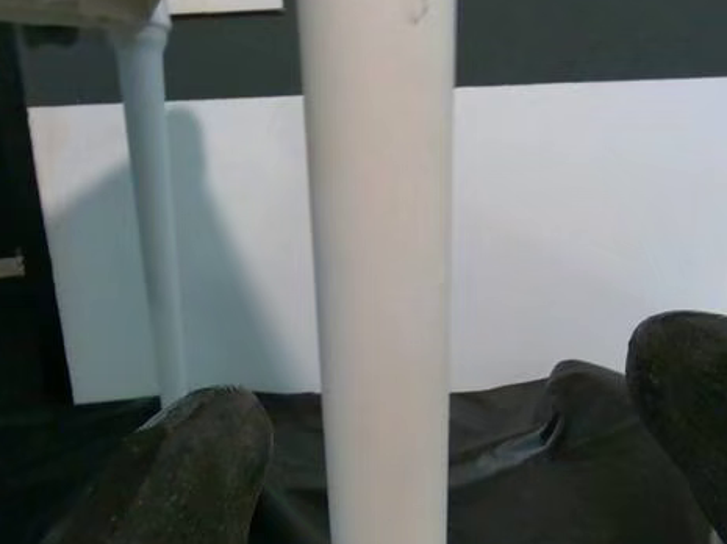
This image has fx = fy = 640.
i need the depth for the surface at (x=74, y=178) The surface at (x=74, y=178) sits about 0.651 meters away.
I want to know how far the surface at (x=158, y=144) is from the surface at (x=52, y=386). 0.384 meters or so.
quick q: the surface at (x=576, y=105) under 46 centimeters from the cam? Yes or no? no
